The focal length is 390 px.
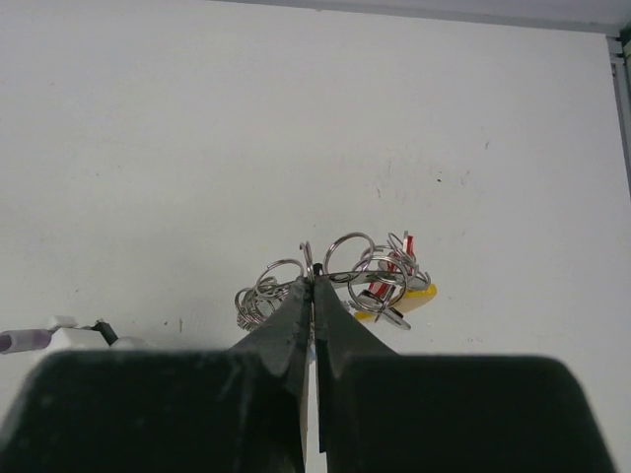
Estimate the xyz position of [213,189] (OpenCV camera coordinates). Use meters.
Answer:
(-0.124, -0.059, 0.459)

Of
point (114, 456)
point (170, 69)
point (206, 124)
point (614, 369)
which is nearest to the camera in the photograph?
point (114, 456)

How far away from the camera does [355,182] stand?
1.500 feet

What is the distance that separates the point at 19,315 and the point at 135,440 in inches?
19.64

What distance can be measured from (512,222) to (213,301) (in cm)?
34.5

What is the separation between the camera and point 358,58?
52.0 centimetres

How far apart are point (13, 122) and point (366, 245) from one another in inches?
19.27

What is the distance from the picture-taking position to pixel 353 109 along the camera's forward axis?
1.616ft

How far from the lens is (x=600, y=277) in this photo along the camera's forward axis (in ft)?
1.347

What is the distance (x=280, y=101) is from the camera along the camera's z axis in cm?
50.0

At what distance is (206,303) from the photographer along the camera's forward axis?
413 mm

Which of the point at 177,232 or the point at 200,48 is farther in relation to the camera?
the point at 200,48

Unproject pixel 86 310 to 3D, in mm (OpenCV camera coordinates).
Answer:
(-251, 78, 414)

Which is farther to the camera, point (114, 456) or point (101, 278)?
point (101, 278)

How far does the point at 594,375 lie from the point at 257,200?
1.304ft

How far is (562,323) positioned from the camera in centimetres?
39.5

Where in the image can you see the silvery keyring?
[340, 271]

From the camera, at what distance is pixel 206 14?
0.557 meters
